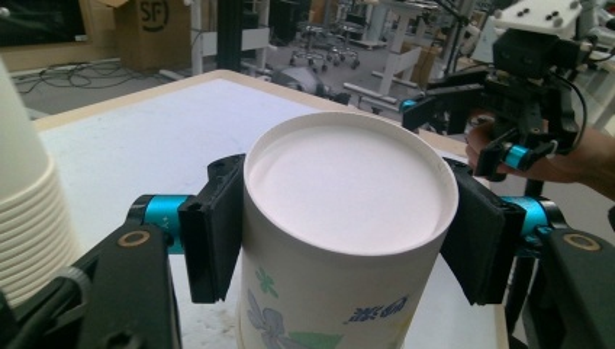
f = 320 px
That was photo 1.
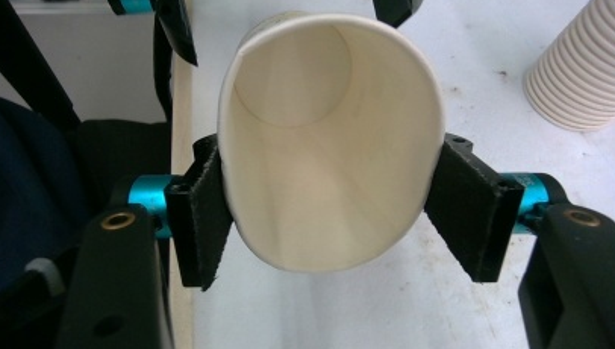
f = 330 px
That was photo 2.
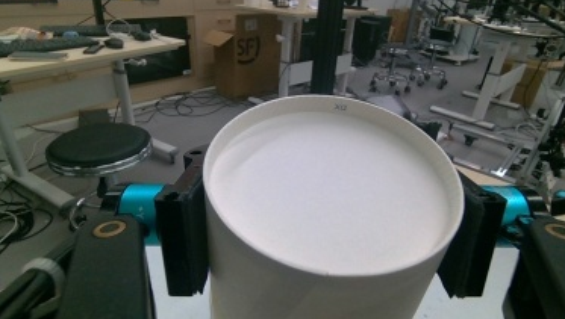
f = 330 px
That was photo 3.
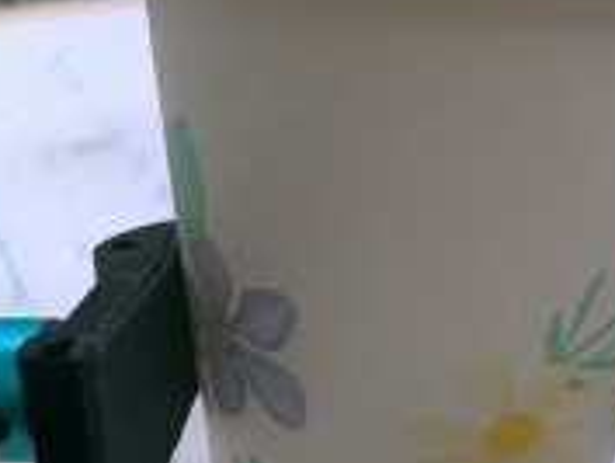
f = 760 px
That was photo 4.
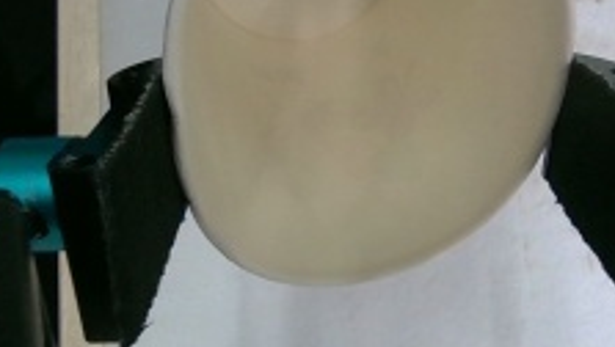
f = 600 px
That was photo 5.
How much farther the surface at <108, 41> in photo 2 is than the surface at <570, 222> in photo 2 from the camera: 108.0 cm.
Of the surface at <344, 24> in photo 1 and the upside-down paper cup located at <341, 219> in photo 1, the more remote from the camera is the surface at <344, 24> in photo 1.
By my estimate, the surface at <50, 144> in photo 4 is 27.8 cm from the camera.
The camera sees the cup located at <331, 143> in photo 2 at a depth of 14.0 cm.
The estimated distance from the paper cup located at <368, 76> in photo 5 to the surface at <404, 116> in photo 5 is 1.5 cm.
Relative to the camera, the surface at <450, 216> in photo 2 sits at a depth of 9.1 cm.
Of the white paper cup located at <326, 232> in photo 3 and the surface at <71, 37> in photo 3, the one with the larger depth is the surface at <71, 37> in photo 3.
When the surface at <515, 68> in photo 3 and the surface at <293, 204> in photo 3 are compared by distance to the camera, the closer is the surface at <293, 204> in photo 3.
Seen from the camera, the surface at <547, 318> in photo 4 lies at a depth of 7.0 cm.
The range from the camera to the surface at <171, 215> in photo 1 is 7.7 cm.
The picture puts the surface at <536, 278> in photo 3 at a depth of 6.3 cm.
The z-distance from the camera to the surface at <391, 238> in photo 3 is 7.2 cm.
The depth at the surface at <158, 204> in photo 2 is 7.8 cm.
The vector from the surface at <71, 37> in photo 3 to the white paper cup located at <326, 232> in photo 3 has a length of 168.7 cm.
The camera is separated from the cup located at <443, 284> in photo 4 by 6.8 cm.
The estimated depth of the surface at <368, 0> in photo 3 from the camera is 395.3 cm.
